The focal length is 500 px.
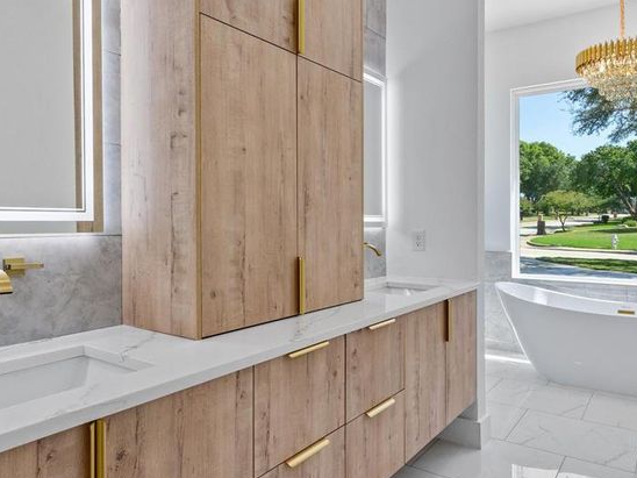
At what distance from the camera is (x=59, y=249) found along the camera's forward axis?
138 cm

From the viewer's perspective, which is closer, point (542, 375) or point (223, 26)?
point (223, 26)

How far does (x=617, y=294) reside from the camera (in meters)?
4.28

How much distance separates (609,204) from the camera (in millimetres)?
4405

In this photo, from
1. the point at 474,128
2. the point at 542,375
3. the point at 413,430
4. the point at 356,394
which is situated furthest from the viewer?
the point at 542,375

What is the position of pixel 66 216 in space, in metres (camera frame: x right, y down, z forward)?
(-0.73, -0.06, 1.39)

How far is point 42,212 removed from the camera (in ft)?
4.38

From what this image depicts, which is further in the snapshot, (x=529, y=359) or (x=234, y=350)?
(x=529, y=359)

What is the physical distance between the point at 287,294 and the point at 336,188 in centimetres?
48

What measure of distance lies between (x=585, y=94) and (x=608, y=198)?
0.91 metres

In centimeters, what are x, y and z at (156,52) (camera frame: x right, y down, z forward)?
(-48, -55, 141)

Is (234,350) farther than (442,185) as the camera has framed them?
No

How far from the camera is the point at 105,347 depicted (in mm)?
1299

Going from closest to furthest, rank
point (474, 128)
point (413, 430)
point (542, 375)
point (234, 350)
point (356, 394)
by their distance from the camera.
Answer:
1. point (234, 350)
2. point (356, 394)
3. point (413, 430)
4. point (474, 128)
5. point (542, 375)

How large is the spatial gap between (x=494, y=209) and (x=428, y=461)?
270 cm

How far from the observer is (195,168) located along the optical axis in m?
1.35

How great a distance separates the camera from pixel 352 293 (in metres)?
2.04

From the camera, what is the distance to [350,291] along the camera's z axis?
202 cm

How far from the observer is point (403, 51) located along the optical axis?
9.68 ft

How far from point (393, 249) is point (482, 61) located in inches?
45.5

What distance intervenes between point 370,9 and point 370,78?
0.40 meters

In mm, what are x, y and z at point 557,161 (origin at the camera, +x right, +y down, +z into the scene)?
(2099, -697, 4562)

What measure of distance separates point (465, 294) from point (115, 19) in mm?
2040
